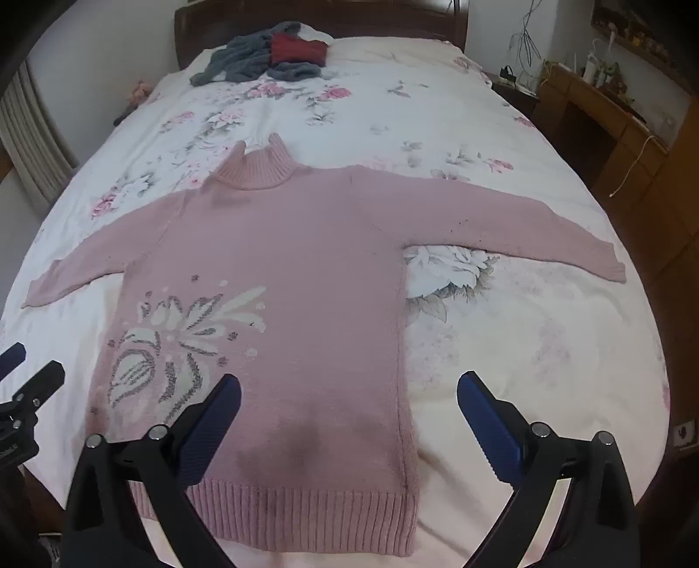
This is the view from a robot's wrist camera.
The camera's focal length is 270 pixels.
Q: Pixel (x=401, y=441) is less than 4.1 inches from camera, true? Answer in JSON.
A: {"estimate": false}
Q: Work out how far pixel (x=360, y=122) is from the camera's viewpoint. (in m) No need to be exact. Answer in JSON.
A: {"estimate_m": 0.52}
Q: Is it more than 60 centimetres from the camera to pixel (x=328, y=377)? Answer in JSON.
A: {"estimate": false}
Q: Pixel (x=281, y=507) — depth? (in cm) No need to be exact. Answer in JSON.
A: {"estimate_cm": 20}
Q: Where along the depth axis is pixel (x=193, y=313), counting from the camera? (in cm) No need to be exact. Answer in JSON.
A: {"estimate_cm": 31}
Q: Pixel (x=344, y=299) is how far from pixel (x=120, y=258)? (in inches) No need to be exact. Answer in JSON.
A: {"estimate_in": 17}
